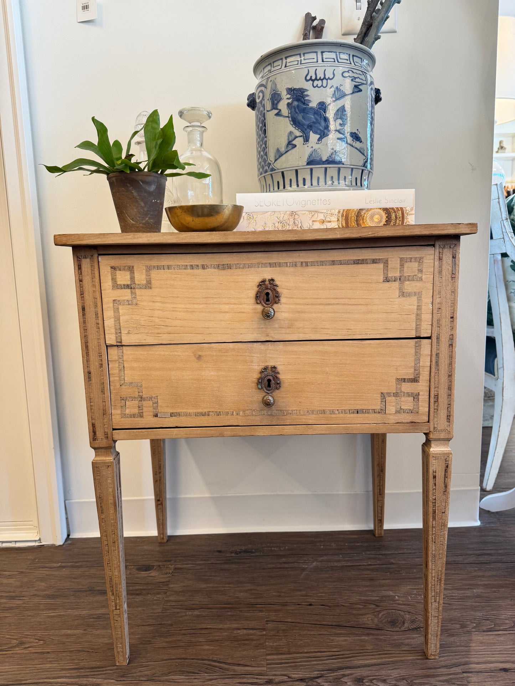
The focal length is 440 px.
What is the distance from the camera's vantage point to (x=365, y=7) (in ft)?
3.46

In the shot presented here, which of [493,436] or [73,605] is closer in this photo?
[73,605]

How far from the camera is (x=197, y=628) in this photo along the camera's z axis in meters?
0.90

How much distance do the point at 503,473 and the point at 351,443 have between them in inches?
27.8

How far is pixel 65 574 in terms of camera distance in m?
1.09

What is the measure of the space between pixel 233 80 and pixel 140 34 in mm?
248

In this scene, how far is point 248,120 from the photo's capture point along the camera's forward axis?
1.11 m

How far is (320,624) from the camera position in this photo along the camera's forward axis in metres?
0.89

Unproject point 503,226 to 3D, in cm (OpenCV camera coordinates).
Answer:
(70, -33, 125)

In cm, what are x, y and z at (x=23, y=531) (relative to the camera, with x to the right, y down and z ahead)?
(-66, 53, 124)

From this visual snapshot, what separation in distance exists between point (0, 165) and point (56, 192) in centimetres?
15

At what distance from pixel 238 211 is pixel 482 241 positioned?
28.3 inches

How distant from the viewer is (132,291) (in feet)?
2.37

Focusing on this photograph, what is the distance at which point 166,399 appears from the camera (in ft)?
2.45

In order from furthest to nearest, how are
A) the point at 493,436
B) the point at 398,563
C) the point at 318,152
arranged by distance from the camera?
the point at 493,436
the point at 398,563
the point at 318,152

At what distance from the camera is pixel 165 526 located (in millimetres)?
1197

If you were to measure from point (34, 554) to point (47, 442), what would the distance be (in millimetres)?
301

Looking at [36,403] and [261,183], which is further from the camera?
[36,403]

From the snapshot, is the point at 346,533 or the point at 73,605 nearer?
the point at 73,605

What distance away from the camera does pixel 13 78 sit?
1052 millimetres

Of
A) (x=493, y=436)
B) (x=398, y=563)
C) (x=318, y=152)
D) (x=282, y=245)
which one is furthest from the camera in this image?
(x=493, y=436)

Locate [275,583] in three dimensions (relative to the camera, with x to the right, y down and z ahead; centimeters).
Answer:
(4, 56, 102)

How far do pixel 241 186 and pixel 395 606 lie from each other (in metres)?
1.04
